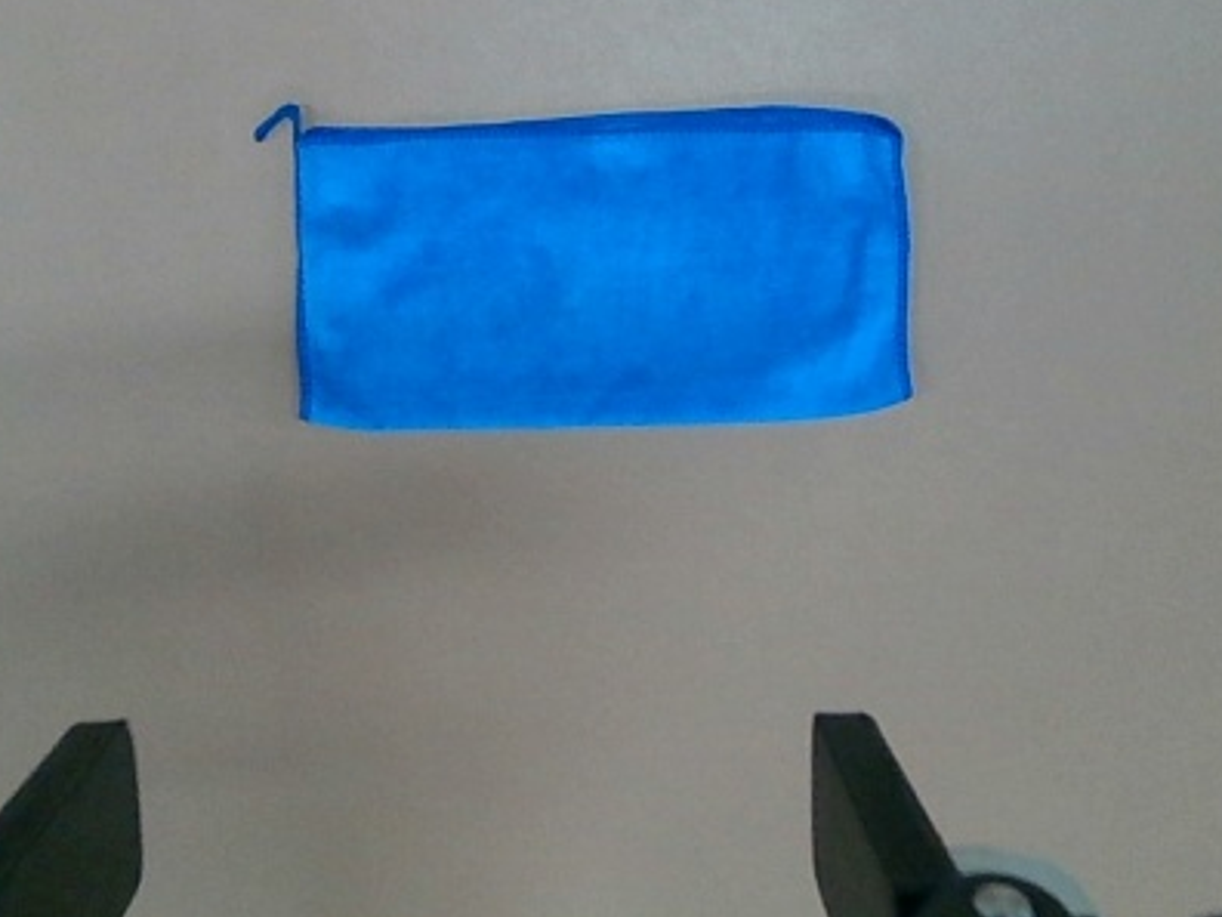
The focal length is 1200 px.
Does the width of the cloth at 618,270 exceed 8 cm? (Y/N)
Y
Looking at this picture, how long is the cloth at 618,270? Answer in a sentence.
The actual length of the cloth at 618,270 is close to 296 mm.
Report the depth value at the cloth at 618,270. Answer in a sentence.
From where the picture was taken, the cloth at 618,270 is about 587 mm away.
